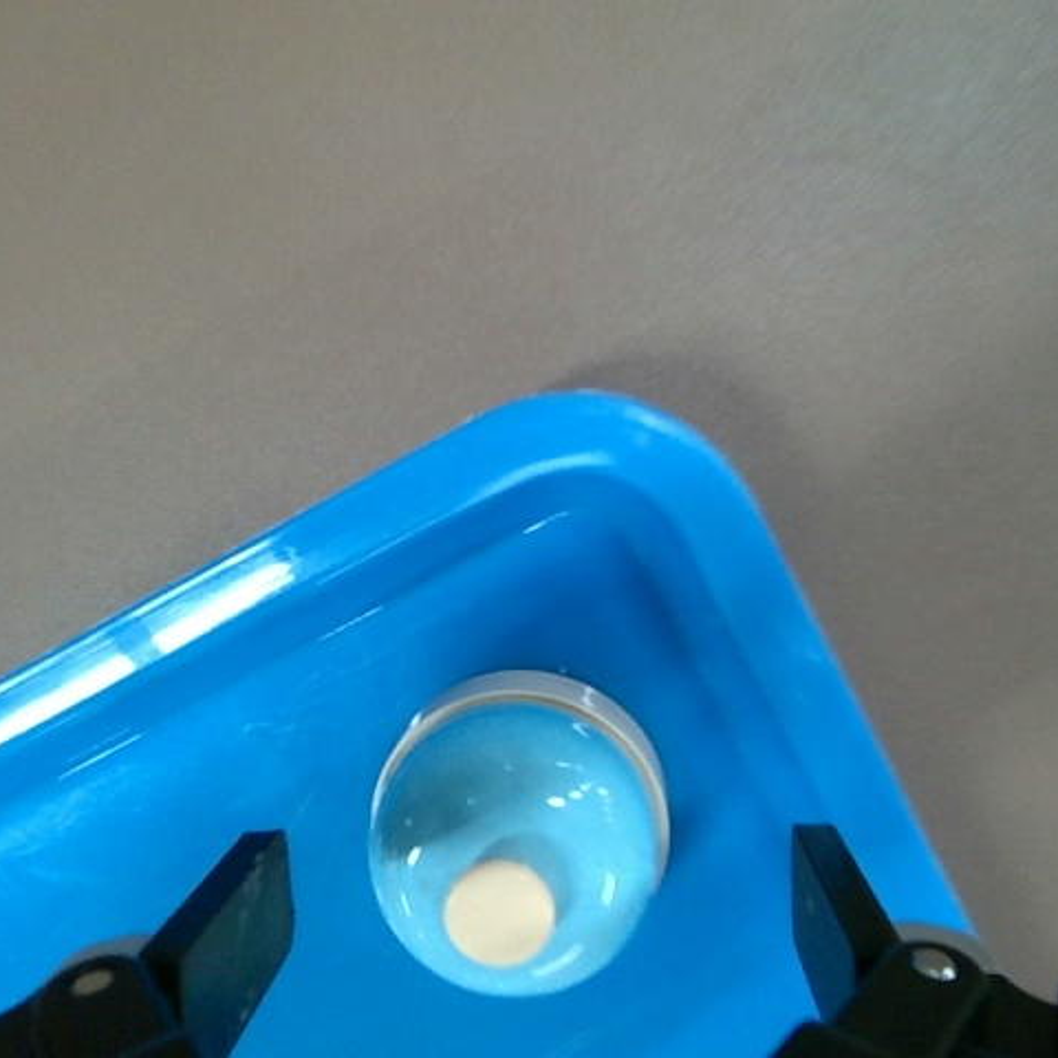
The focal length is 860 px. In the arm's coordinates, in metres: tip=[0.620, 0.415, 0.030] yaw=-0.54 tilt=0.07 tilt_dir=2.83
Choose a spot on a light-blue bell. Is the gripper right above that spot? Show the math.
Light-blue bell: at (519, 834)
Where the gripper would land: (539, 843)
Gap right in the picture ≈ -0.003 m
Gap up in the picture ≈ 0.004 m
Picture right, in the arm's axes = (cos(yaw), sin(yaw)) = (cos(-0.54), sin(-0.54)) = (0.858, -0.514)
Picture up, in the arm's axes = (-sin(yaw), cos(yaw)) = (0.514, 0.858)
Move = gap right × picture right + gap up × picture up = -0.003 × (0.858, -0.514) + 0.004 × (0.514, 0.858) = (-0.001, 0.005) m
New position = tip + move = (0.620, 0.415) + (-0.001, 0.005) = (0.619, 0.420) m
Length of the move = √((-0.001)² + 0.005²) = 0.005 m
Lined up (within 0.02 m)? 0.005 < 0.02, so yes
